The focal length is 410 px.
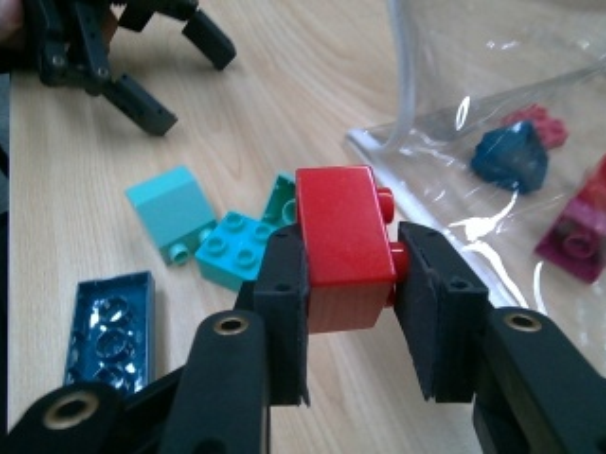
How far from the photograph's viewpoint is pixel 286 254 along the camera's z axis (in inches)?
3.58

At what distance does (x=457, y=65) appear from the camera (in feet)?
1.091

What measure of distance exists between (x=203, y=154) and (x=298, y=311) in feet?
0.688

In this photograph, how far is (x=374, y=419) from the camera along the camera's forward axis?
164mm

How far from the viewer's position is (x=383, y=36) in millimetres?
364

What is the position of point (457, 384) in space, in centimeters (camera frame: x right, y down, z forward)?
(3.0, 3.0, 7.8)

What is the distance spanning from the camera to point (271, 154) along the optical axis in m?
0.264

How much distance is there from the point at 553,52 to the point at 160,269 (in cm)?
36.5

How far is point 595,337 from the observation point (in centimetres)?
18.4

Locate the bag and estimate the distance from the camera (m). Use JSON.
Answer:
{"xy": [582, 114], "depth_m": 0.291}

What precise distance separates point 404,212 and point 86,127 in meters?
0.217

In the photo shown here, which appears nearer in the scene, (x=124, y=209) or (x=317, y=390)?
(x=317, y=390)

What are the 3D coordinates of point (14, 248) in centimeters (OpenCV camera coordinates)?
(-14.9, 1.1, 21.7)

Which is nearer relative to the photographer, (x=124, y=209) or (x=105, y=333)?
(x=105, y=333)

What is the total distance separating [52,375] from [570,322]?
0.233 m

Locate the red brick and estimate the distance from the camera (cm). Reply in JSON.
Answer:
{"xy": [343, 243], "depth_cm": 10.4}

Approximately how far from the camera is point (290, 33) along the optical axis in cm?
36.9

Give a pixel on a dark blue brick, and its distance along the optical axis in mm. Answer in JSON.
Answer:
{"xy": [512, 157], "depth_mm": 232}

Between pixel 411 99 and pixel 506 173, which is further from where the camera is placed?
pixel 506 173

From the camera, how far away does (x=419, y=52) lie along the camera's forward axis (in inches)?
7.81
